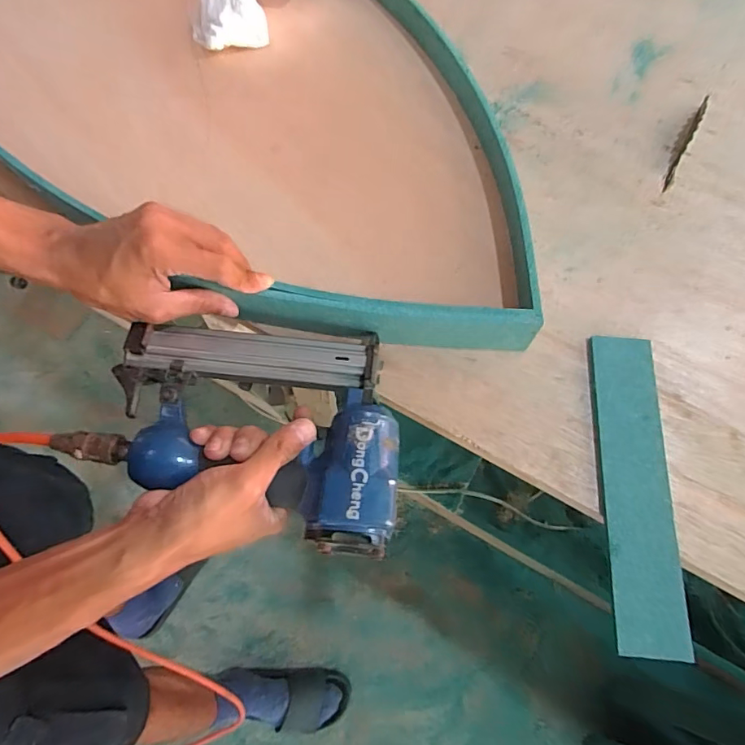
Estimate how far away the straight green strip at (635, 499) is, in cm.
37.3
